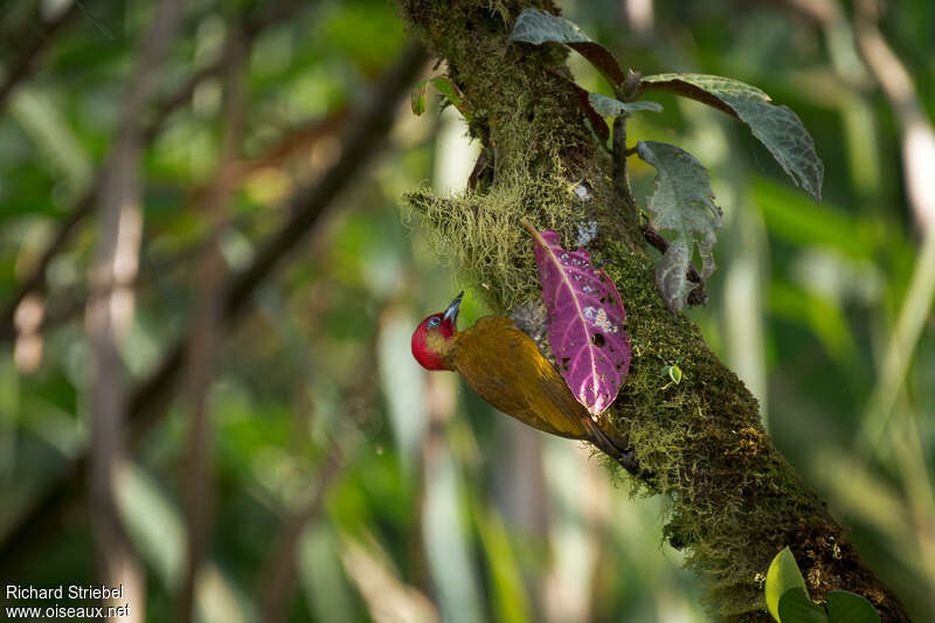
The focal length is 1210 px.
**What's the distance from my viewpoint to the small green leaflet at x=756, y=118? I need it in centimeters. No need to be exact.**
approx. 69 centimeters

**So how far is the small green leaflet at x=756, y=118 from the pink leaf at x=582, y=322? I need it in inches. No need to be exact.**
approx. 6 inches

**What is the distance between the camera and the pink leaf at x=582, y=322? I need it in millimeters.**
approx. 683 millimeters

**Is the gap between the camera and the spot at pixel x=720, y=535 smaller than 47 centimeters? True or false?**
false

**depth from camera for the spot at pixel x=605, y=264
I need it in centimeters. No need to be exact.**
approx. 70 centimeters

